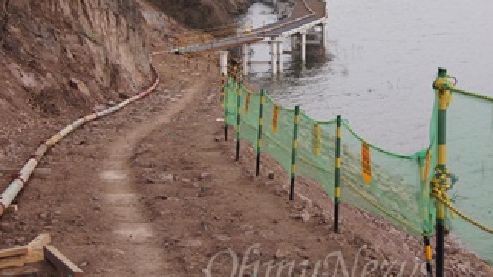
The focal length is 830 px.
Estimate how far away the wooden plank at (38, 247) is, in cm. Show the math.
Edge pixels: (38, 234), (38, 262)
Real size ≈ 31.5 cm
Apparent size = 262 − 234 = 28 px
Distance = focal length × real size / apparent size = 830 × 31.5 / 28 = 933.8 cm
